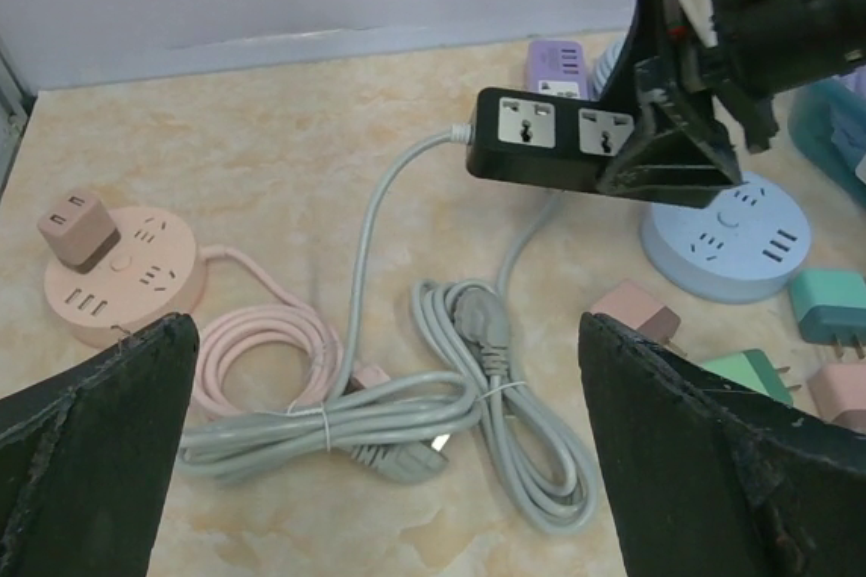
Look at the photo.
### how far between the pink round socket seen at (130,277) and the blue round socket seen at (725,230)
~41.9 cm

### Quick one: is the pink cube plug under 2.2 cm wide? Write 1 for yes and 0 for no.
0

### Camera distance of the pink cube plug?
~43.8 cm

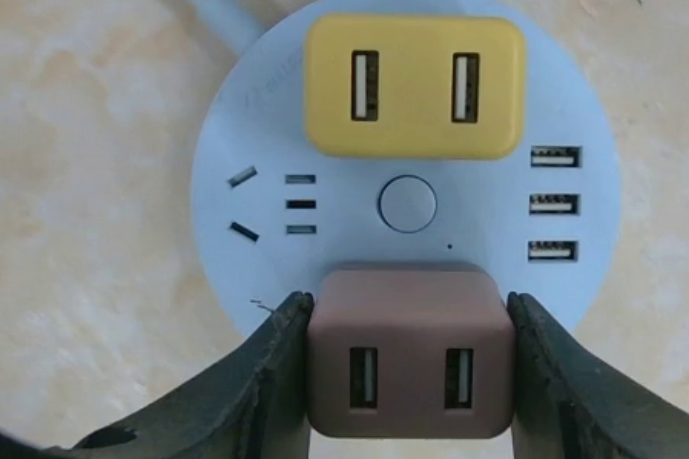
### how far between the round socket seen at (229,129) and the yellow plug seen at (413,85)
~6.2 cm

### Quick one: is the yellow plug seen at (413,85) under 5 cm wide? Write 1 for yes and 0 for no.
1

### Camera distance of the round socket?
~15.9 cm

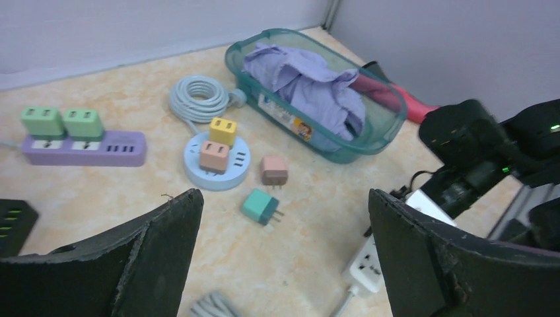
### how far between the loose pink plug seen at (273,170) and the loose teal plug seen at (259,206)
~7.4 cm

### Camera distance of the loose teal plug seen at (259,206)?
~43.4 cm

